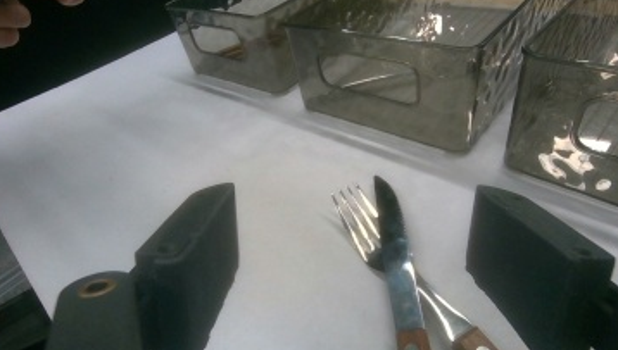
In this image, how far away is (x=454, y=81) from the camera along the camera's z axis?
218mm

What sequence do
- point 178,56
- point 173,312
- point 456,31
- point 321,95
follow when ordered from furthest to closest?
1. point 178,56
2. point 456,31
3. point 321,95
4. point 173,312

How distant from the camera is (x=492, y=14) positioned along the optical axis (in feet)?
1.342

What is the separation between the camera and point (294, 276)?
0.207 metres

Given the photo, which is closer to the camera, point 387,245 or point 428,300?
point 428,300

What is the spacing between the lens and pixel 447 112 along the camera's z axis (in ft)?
0.769

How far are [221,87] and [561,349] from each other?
0.384m

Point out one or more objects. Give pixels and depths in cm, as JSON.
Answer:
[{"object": "fork", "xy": [351, 211], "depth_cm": 23.5}, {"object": "serrated knife", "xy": [397, 264], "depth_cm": 18.9}]

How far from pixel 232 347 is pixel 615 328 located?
0.162 meters

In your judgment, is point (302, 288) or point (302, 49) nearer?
point (302, 288)

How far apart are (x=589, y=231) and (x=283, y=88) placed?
0.266m

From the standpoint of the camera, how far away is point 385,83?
294 mm

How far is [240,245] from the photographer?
23.3 centimetres

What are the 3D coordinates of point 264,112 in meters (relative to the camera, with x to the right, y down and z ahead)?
(-0.040, -0.057, 0.346)

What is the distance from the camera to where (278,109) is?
1.132ft

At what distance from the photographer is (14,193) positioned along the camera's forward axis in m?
0.326

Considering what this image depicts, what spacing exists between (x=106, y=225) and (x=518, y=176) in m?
0.281

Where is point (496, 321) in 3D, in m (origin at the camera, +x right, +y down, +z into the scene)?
(0.086, 0.067, 0.167)
